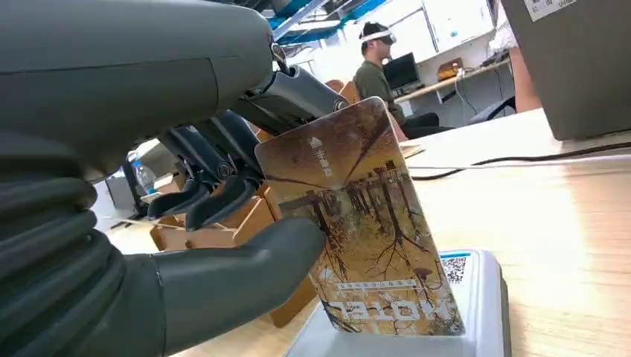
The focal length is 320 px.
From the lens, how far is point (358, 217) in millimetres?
138

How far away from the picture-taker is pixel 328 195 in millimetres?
136

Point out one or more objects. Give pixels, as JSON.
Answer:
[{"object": "sensor", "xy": [477, 313]}, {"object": "card", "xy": [365, 230]}]
